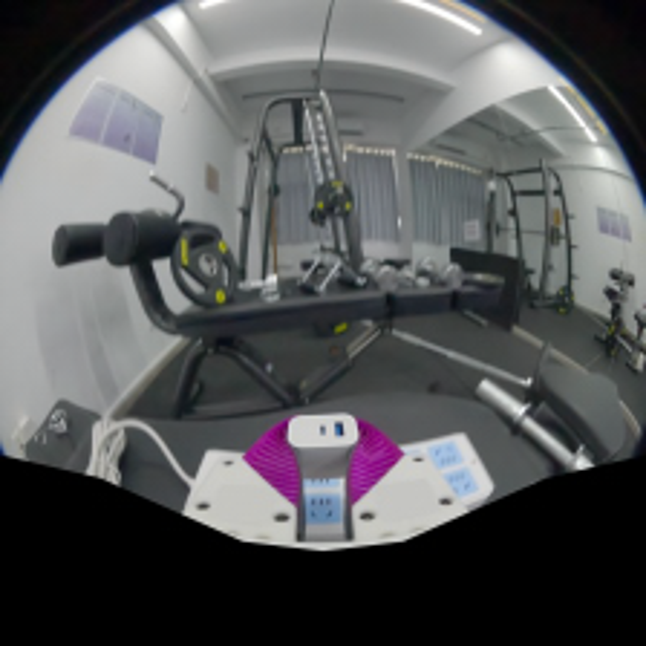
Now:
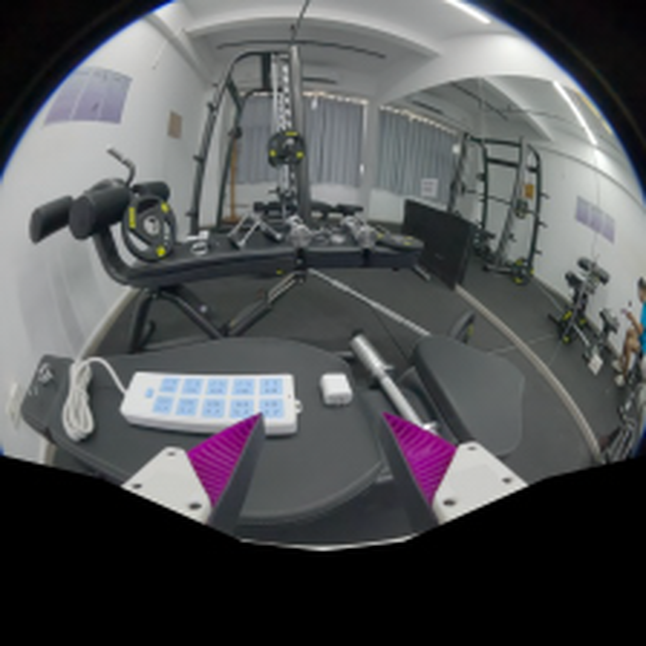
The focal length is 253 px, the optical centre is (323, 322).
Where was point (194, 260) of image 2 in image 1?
[265, 307]
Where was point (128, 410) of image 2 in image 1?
[199, 512]
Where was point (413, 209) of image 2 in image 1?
[459, 255]
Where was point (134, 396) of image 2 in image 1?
[207, 489]
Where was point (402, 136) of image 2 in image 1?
[433, 183]
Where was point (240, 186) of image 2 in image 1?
[282, 246]
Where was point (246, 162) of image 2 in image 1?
[286, 223]
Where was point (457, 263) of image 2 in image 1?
[511, 304]
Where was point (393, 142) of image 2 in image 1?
[426, 191]
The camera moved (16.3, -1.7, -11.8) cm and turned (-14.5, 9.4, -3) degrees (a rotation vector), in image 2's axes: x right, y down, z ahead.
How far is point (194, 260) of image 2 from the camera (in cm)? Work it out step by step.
Same point in image 1: (265, 307)
Lens distortion: too large to triangulate
Depth ≈ 72.2 cm
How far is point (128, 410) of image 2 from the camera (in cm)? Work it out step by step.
Same point in image 1: (199, 512)
Lens distortion: too large to triangulate
Depth ≈ 28.9 cm
